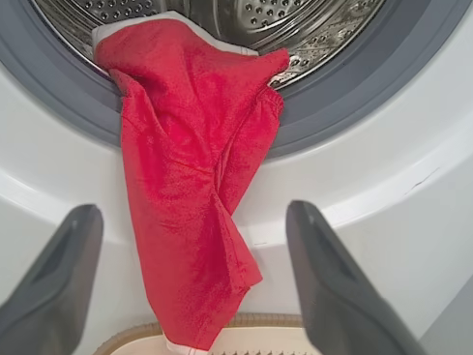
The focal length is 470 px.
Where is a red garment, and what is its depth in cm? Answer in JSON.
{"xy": [203, 105], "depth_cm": 33.8}
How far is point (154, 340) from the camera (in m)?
0.421
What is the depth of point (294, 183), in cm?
37.7
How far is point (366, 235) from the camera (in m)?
0.390
